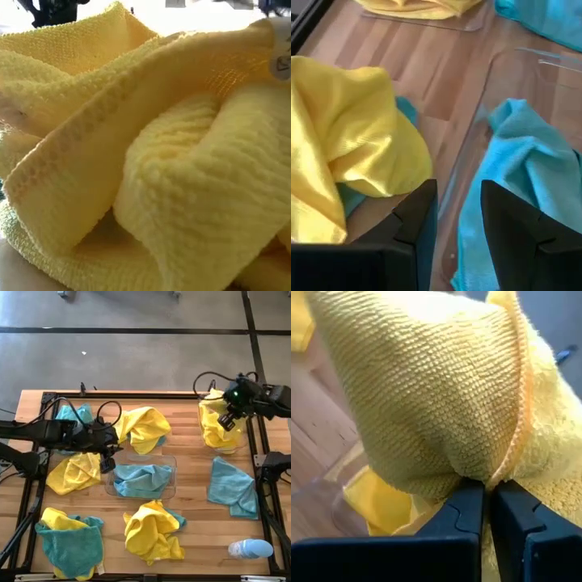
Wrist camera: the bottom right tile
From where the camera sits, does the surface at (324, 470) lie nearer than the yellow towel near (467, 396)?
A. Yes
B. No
B.
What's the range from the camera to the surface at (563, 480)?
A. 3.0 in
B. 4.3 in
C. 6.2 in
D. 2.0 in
B.
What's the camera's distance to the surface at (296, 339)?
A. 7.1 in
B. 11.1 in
B.
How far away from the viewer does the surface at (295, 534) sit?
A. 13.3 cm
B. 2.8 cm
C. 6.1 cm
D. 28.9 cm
D.
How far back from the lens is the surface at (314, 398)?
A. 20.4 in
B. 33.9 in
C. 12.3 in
C.
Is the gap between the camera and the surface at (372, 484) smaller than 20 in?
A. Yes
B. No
A.
